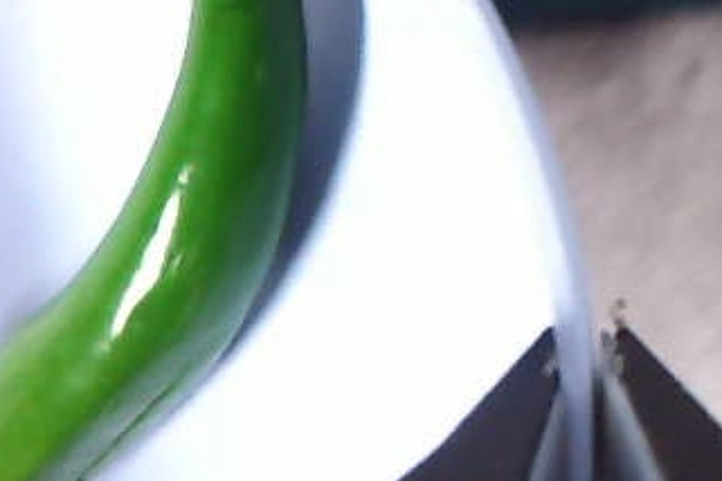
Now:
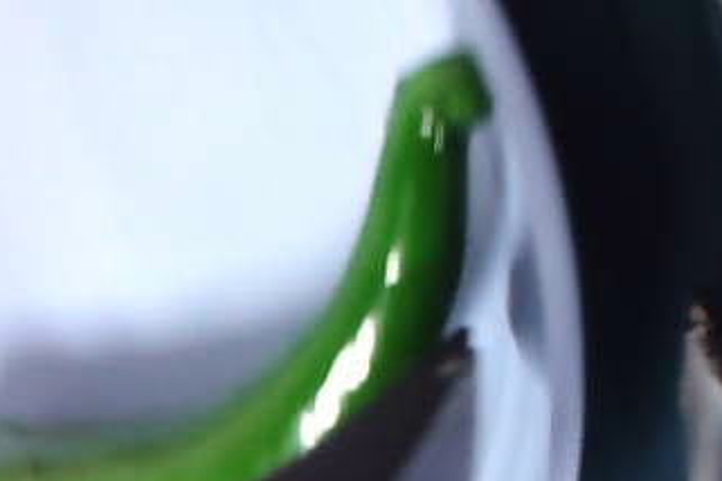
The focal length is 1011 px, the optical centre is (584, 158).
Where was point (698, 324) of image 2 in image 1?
on the gripper
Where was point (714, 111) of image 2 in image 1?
out of view
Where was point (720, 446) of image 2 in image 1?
on the gripper
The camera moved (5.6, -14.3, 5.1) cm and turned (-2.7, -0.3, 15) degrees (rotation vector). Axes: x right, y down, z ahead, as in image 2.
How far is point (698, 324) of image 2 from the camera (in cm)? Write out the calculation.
Match in image 1: it moves with the camera, so can't triangulate
Depth by eye ≈ 13.2 cm
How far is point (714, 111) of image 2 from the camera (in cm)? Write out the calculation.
Match in image 1: out of view, so can't triangulate
Depth by eye ≈ 13.0 cm
